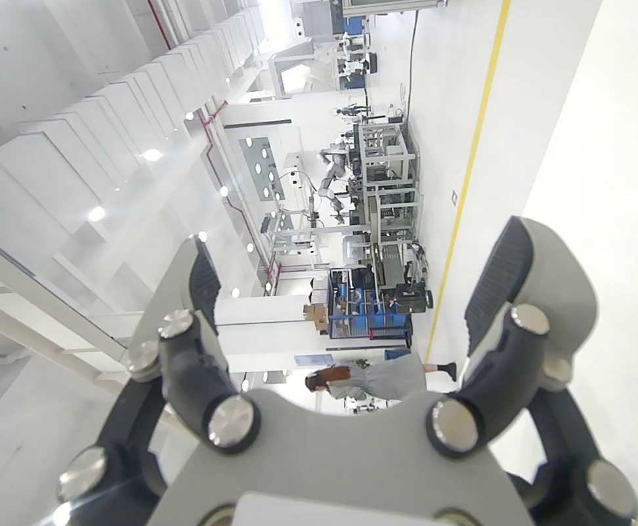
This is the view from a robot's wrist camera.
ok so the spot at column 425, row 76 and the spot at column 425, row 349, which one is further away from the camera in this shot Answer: The spot at column 425, row 349 is further.
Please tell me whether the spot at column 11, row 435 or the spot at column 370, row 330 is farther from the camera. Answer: The spot at column 370, row 330 is deeper.
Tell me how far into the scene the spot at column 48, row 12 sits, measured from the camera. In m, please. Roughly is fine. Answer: Estimated at 3.2 metres.
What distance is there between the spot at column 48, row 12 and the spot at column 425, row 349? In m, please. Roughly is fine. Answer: It's about 6.6 metres.
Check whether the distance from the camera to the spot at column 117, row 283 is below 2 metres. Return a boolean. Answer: False
